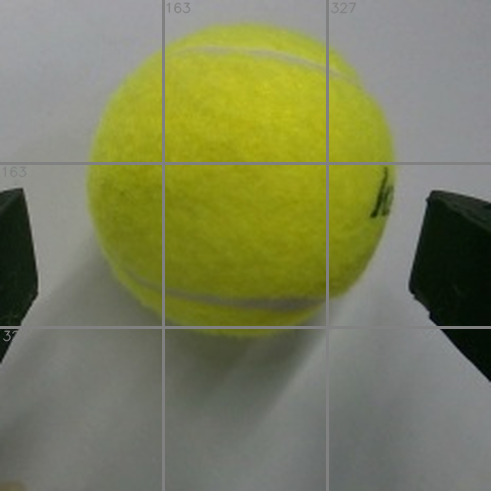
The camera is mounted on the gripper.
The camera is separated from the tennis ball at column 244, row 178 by 7cm.
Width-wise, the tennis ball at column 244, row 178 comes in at 6cm.
